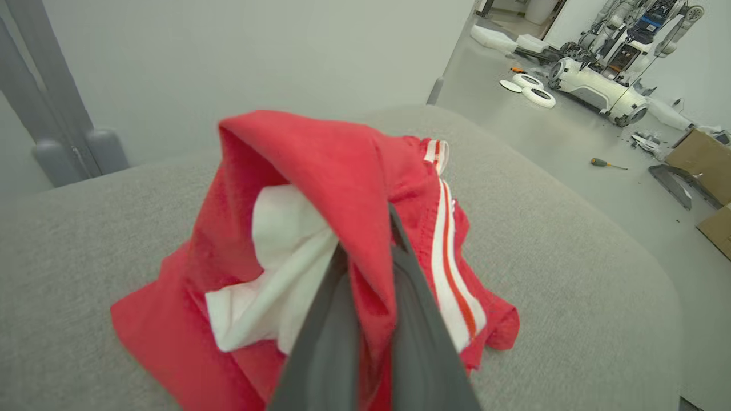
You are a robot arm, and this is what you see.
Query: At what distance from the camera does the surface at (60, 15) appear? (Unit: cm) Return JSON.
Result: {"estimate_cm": 32.4}
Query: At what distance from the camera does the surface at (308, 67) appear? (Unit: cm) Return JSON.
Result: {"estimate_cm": 60.9}
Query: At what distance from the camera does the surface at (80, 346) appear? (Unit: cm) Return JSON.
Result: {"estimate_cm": 14.3}
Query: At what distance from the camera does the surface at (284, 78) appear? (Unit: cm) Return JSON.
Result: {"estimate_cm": 59.0}
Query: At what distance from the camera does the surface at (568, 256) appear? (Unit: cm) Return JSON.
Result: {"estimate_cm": 30.8}
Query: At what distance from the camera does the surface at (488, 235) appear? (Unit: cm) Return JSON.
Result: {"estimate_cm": 29.0}
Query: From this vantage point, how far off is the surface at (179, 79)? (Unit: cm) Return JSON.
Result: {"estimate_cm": 46.5}
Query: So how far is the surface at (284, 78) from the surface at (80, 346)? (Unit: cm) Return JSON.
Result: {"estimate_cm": 55.7}
